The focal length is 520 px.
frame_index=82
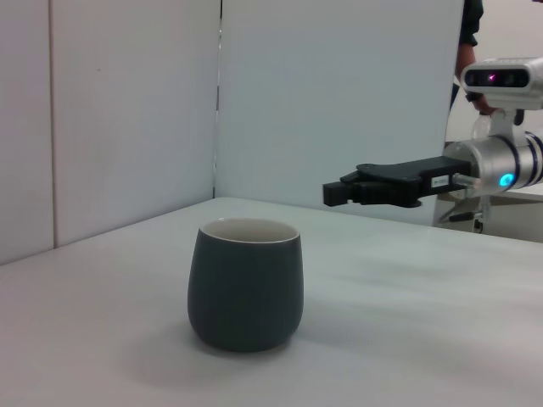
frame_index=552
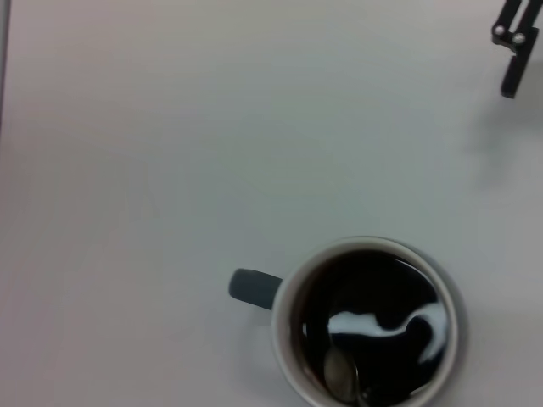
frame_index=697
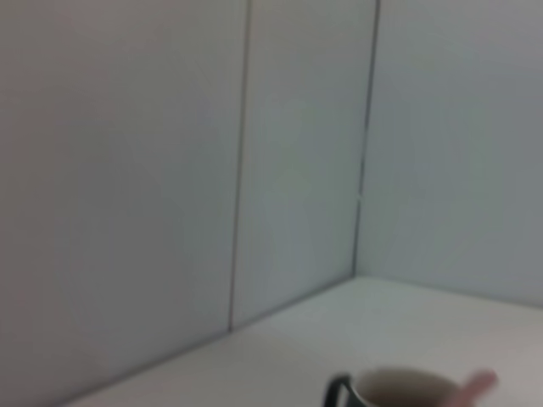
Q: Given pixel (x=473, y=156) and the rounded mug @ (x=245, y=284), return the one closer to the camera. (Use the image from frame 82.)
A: rounded mug @ (x=245, y=284)
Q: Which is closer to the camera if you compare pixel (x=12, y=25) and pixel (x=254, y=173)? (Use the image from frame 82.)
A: pixel (x=12, y=25)
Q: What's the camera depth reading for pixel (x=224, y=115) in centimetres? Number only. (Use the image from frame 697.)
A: 60.8
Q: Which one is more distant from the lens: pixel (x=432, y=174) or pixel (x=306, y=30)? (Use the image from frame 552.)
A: pixel (x=306, y=30)
